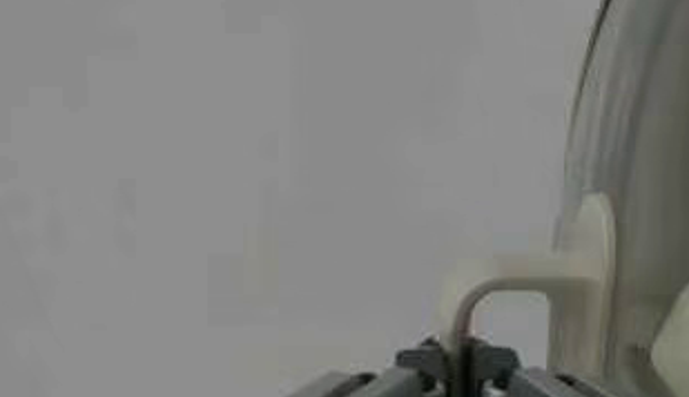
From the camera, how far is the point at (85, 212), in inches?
21.8 in.
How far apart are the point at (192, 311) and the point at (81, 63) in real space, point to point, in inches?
7.6 in.
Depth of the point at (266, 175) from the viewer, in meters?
0.539 m.
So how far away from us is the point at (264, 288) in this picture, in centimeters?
55.7 cm.
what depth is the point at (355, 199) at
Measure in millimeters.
540 mm.
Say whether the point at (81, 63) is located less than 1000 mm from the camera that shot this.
Yes.
